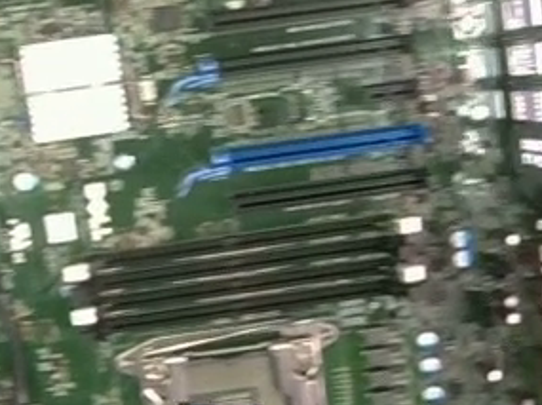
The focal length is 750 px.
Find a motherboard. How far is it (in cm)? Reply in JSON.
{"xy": [240, 179], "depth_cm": 34.5}
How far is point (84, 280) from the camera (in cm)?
33.9
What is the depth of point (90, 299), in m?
0.34
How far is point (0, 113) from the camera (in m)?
0.34
